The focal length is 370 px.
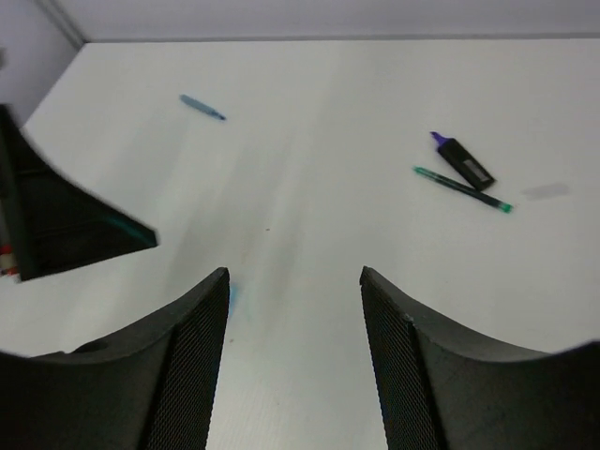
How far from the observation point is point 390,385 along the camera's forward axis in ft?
0.34

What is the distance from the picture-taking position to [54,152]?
2.009ft

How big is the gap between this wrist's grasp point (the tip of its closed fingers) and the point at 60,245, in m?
0.16

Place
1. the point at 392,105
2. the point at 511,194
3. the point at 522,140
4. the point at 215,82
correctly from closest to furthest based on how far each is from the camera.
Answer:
1. the point at 511,194
2. the point at 522,140
3. the point at 392,105
4. the point at 215,82

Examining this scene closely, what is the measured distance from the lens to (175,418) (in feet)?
0.28

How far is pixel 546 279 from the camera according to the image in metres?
0.36

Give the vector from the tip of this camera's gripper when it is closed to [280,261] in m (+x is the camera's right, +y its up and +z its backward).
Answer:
(-0.019, -0.020, -0.280)

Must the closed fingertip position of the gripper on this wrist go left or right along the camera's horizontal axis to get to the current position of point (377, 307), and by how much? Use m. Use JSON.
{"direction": "right", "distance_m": 0.028}

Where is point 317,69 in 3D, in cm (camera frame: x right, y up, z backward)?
(3.0, 24.4, -57.1)

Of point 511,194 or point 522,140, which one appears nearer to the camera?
point 511,194

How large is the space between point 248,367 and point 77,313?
0.790ft

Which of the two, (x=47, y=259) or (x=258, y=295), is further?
(x=258, y=295)

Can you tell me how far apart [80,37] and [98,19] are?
0.268ft

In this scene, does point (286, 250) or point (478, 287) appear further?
point (286, 250)

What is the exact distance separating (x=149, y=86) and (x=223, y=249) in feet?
1.23

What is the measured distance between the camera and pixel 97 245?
0.24m

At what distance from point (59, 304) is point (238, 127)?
0.34 metres

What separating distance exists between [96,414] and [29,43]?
91.1 cm

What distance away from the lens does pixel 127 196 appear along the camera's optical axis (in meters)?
0.53

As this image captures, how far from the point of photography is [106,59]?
0.71 m

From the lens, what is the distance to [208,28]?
677mm

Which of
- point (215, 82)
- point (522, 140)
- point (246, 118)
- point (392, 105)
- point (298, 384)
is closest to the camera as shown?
point (298, 384)

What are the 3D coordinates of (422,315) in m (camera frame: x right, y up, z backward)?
(0.033, -0.024, -0.096)

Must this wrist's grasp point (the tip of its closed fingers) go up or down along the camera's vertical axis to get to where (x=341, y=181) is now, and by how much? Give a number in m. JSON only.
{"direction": "up", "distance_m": 0.077}

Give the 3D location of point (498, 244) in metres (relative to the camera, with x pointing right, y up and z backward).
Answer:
(0.211, -0.019, -0.384)

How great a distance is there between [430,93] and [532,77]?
13.0 cm

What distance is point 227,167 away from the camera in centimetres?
51.4
